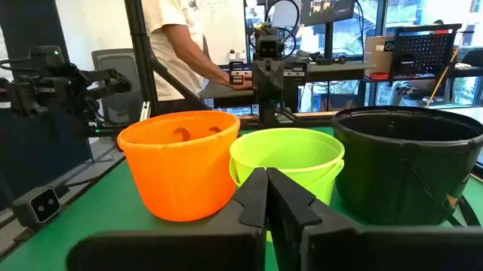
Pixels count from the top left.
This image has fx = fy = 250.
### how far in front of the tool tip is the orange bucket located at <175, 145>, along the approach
174 millimeters

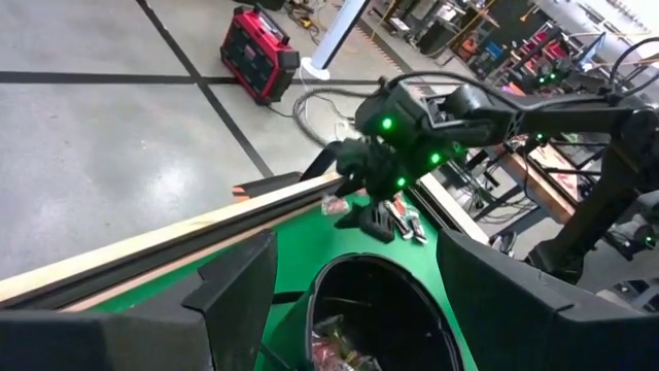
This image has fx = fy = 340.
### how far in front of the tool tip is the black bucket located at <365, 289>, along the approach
221 millimeters

